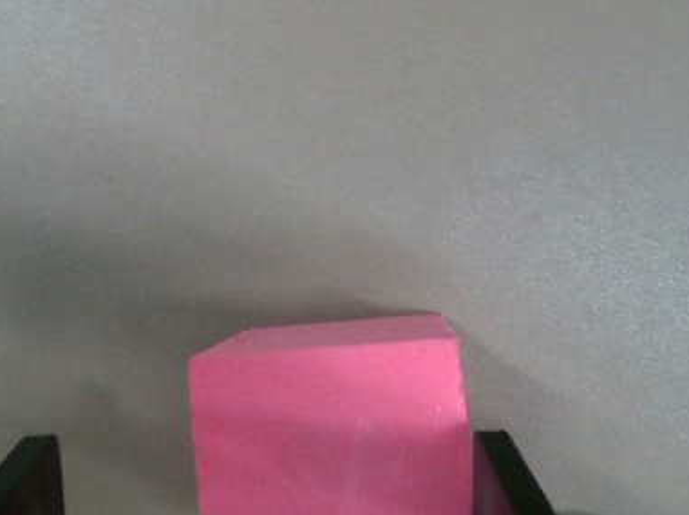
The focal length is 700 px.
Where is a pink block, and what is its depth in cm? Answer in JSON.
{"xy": [333, 440], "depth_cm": 14.8}
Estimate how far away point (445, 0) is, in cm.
21.5
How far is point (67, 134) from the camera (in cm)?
22.5
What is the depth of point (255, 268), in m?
0.214
